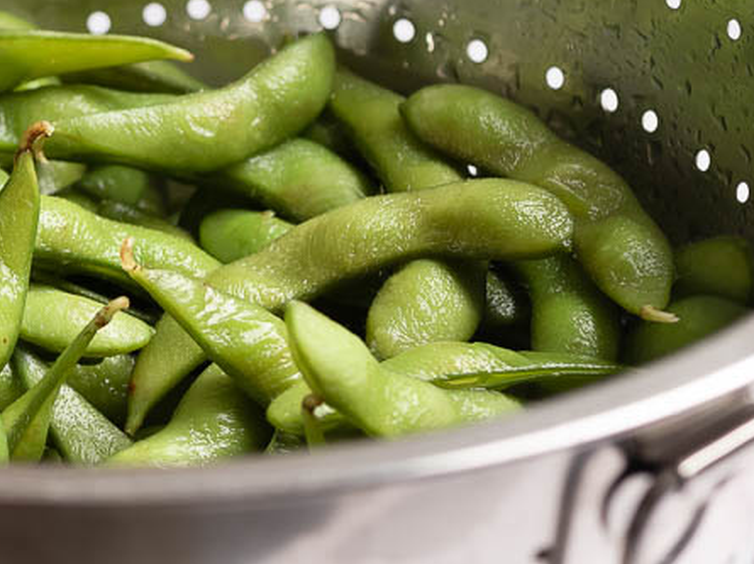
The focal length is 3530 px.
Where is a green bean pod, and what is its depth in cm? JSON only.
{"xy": [363, 253], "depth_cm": 50.1}
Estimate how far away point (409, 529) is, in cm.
38.0
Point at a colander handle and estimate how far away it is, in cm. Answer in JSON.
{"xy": [644, 544], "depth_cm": 39.5}
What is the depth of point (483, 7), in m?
0.54
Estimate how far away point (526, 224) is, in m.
0.50
